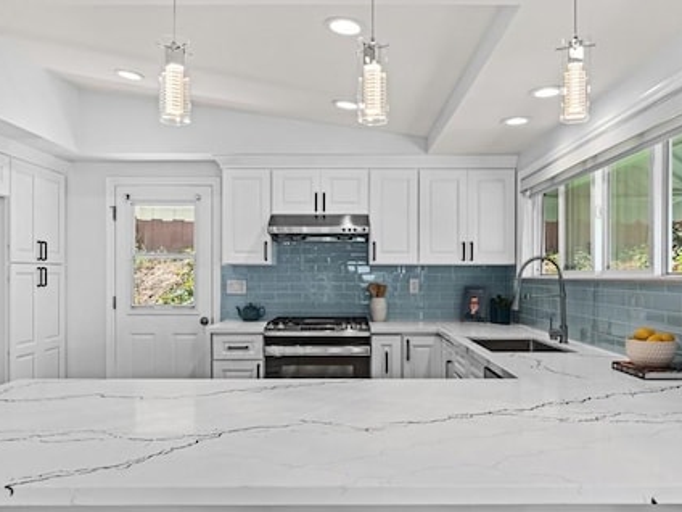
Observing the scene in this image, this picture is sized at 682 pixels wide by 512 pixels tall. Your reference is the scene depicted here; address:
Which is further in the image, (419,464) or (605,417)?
(605,417)

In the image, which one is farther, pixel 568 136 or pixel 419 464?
pixel 568 136

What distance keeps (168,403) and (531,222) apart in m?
3.46

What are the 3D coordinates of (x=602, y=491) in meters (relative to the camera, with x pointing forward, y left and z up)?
(1.12, -0.48, -0.43)

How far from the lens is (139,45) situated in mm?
3625

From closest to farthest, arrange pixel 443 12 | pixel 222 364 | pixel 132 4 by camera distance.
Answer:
pixel 132 4, pixel 443 12, pixel 222 364

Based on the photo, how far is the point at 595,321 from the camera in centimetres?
328

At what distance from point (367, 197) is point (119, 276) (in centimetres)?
217

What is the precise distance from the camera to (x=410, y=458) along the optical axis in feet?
4.21

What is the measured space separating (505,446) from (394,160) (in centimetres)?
369

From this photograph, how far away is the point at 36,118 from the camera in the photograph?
4.23 metres

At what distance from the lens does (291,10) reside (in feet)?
9.17

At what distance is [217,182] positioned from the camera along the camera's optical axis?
5.24 metres

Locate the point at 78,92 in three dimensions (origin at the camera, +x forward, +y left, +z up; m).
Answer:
(4.93, 2.04, 1.27)

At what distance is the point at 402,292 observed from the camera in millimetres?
5161

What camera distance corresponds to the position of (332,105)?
4.38m

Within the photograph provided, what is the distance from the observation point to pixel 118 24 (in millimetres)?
3303

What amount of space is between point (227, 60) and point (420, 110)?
1288 mm

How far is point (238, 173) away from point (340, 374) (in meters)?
1.74

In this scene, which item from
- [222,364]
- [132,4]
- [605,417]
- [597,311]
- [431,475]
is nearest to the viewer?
[431,475]

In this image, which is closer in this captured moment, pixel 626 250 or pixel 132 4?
pixel 132 4

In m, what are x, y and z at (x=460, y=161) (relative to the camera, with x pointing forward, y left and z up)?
(4.85, -0.93, 0.73)

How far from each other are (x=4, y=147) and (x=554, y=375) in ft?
12.4
